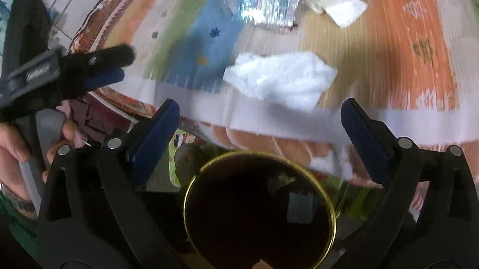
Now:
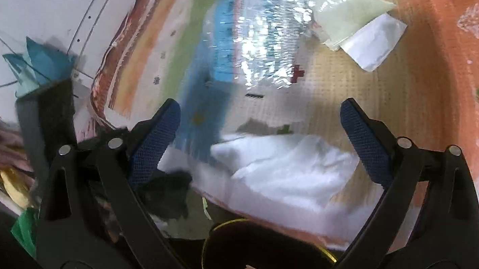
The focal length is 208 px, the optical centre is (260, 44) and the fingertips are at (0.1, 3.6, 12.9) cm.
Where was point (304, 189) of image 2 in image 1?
[301, 90]
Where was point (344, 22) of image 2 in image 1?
out of view
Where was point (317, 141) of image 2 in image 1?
[311, 56]
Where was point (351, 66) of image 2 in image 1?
[329, 23]
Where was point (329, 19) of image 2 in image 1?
out of view
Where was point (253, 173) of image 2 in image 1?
[261, 84]
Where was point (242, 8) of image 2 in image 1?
out of view
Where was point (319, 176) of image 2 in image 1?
[312, 80]
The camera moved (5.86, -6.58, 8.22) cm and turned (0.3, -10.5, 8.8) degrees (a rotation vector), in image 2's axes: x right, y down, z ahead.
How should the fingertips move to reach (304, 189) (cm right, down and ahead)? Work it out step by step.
Match in image 1: (301, 90)
Lens distortion: too large to triangulate
Depth ≈ 12.3 cm
Right of the camera ≈ 3.3 cm
Down from the camera ≈ 10.7 cm
Offset = (right, down, depth) - fingertips = (3.3, 10.7, 12.3) - (0.1, 3.6, 12.9) = (3.2, 7.1, -0.6) cm
Would the fingertips close on that exact spot? no
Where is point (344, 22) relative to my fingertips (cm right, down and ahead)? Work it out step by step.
Match in image 1: out of view, so can't triangulate
Depth ≈ 15.3 cm
Right of the camera ≈ 6.6 cm
Down from the camera ≈ -1.8 cm
Offset = (right, down, depth) - fingertips = (6.6, -1.8, 15.3) - (0.1, 3.6, 12.9) = (6.5, -5.4, 2.4) cm
Would the fingertips close on that exact spot? no
